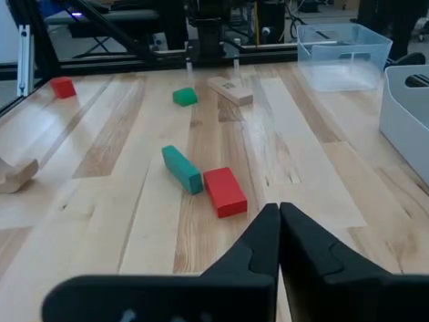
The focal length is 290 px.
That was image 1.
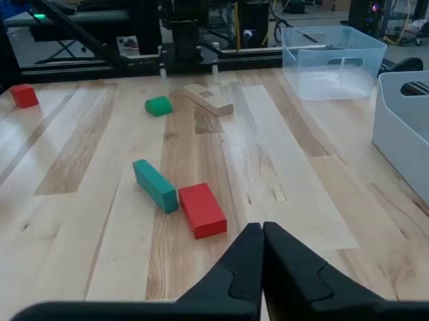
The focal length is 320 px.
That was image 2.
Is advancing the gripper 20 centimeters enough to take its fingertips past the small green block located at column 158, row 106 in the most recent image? no
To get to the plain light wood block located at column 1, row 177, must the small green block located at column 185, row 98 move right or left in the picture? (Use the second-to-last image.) left
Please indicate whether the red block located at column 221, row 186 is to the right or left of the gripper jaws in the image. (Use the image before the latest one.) left
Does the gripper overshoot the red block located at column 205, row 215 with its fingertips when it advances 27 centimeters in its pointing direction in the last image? yes
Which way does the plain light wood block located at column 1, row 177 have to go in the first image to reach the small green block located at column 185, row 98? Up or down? up
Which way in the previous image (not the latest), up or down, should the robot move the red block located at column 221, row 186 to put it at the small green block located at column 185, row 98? up
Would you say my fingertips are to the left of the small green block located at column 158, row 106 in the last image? no
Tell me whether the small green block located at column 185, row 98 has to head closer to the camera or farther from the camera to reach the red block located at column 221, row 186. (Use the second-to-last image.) closer
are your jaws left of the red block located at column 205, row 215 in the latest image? no
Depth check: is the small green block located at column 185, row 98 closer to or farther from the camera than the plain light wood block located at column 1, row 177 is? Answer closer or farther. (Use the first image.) farther
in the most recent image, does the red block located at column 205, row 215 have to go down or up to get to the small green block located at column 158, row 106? up
